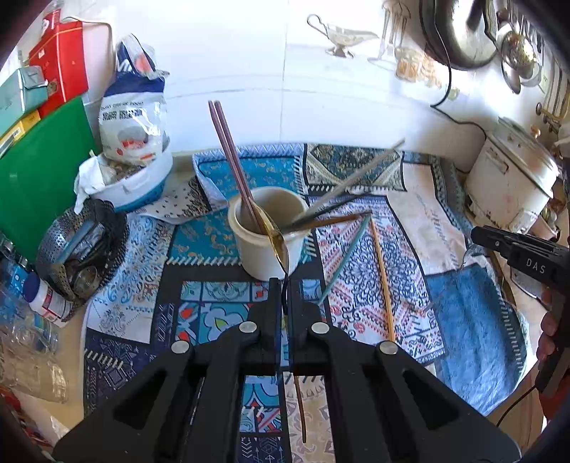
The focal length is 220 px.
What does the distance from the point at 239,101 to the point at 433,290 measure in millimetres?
482

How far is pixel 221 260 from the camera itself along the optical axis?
30.9 cm

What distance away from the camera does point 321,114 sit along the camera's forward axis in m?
0.39

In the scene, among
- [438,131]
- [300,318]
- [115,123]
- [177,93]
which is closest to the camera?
[300,318]

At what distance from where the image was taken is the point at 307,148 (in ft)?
1.42

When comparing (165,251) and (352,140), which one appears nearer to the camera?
(165,251)

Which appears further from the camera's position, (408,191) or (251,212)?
(408,191)

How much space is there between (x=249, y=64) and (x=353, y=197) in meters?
0.32

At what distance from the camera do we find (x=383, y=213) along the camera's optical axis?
0.40 m

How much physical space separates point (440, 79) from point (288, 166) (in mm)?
419

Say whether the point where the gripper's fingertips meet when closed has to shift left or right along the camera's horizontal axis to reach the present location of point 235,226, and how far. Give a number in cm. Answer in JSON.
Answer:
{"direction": "left", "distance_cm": 5.3}

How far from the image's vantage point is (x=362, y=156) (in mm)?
450

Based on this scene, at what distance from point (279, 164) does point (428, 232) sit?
13.52 inches

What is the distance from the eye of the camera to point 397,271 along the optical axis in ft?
1.01

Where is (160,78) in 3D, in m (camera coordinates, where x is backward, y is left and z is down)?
(-0.224, 0.183, -0.220)

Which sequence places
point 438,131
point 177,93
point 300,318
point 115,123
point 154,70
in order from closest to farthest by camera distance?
point 300,318 → point 154,70 → point 115,123 → point 177,93 → point 438,131

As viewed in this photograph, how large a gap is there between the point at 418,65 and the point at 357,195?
1.066 ft

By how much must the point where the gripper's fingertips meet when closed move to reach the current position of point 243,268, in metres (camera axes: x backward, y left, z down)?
(-0.168, 0.058, 0.020)

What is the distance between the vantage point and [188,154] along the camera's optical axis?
0.42 m

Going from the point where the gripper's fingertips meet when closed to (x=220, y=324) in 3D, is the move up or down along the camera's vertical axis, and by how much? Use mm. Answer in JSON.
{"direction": "down", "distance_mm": 84}

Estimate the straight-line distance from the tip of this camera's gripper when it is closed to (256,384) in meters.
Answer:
0.16

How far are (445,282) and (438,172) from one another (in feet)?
1.02

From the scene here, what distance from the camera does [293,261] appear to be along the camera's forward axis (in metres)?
0.28

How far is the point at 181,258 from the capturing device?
0.31 m

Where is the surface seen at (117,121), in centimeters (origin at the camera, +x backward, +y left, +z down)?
(-24.2, 27.1, -17.4)

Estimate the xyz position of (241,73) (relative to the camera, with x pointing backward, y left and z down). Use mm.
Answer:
(-319, 80, -282)

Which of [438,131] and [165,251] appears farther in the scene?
[438,131]
